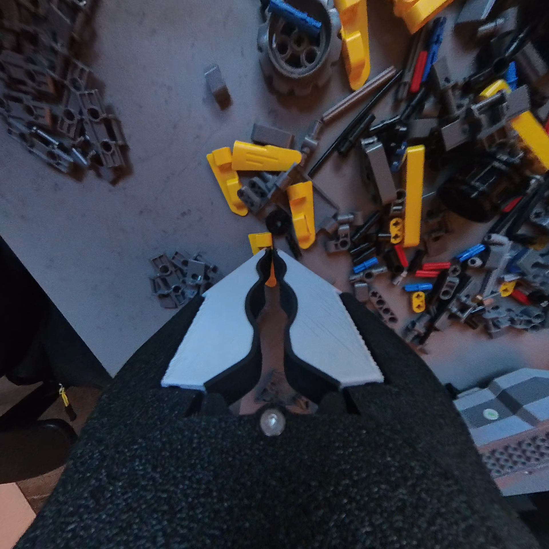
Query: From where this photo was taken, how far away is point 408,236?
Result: Depth: 138 millimetres.
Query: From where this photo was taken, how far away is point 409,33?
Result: Depth: 112 millimetres.
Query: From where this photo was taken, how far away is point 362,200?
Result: Depth: 140 millimetres.
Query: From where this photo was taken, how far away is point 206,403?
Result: Depth: 58 millimetres.
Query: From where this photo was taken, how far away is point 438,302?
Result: Depth: 157 millimetres.
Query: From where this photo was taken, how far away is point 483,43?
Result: Depth: 110 millimetres.
